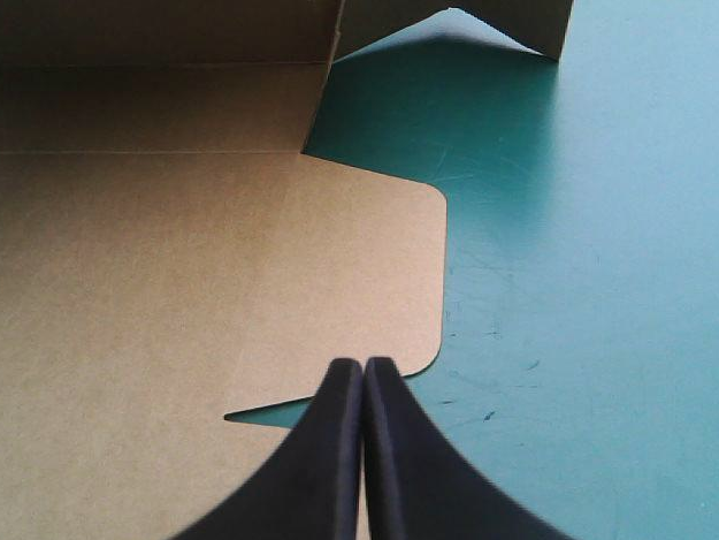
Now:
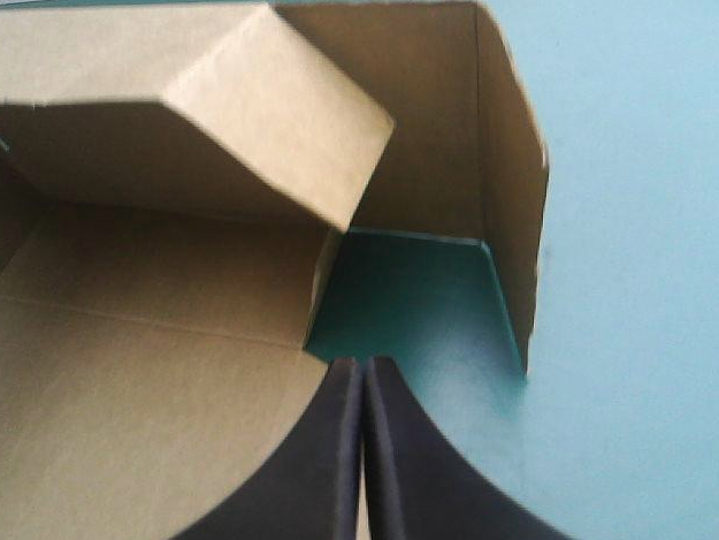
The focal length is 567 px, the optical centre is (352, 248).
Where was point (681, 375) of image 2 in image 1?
[683, 205]
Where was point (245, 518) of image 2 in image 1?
on the gripper
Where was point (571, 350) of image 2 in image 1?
[569, 185]
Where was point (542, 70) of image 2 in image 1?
out of view
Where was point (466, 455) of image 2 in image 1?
[458, 275]
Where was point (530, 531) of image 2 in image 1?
on the gripper
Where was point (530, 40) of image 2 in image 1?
out of view
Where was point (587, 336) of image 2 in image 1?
[586, 174]
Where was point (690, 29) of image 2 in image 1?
out of view
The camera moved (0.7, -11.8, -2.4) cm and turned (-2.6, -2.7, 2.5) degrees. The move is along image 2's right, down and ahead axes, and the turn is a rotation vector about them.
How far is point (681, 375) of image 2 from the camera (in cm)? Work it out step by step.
Match in image 1: (683, 205)
Lens distortion: small
Without the rotation = (683, 205) rotated by (2.6, 2.7, -2.5) degrees = (719, 162)
Parallax in y = 162 - 375 = -213 px
Pixels from centre = 162 - 248 = -86 px
Depth = (focal length × move down - pixels from centre × move ahead) / parallax = (567 × (-11.8) - (-86) × (-2.4)) / (-213) = (-6690.6 - 206.4) / (-213) = -6897 / (-213) = 32.4 cm
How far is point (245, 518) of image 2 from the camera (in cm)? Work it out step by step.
Match in image 1: it moves with the camera, so can't triangulate
Depth ≈ 6.5 cm
